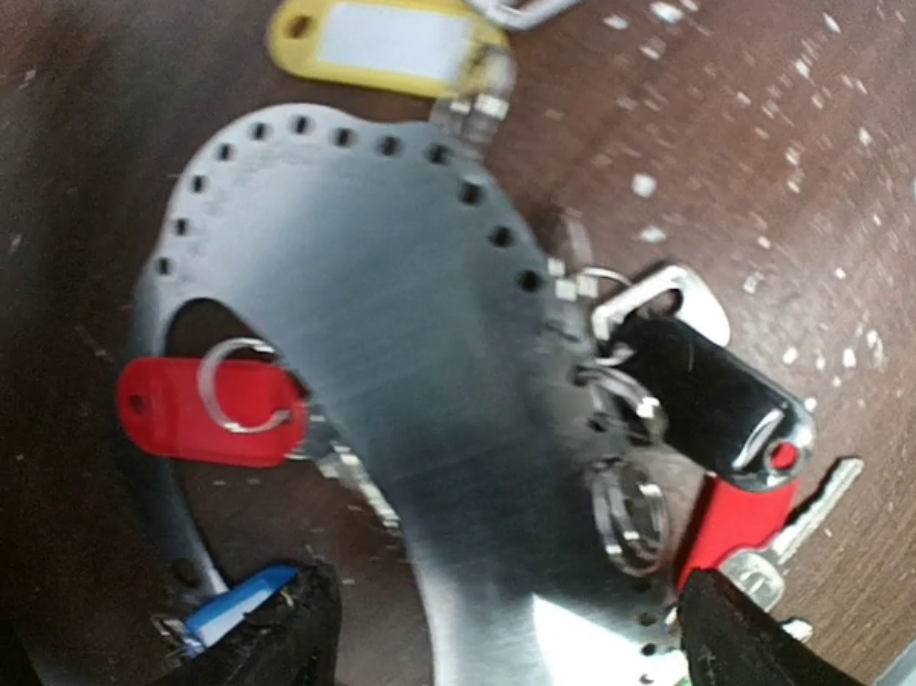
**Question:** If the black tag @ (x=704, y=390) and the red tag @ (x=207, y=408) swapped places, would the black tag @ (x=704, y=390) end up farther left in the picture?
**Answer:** yes

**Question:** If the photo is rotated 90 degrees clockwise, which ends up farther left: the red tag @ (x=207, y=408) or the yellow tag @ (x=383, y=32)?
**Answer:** the red tag

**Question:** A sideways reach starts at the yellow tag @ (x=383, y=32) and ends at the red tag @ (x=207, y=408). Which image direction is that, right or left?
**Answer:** left

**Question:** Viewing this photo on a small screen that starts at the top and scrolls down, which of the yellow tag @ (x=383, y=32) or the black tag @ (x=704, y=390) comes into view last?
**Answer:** the black tag

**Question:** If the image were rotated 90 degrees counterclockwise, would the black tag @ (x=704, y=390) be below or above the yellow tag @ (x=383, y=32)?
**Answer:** above

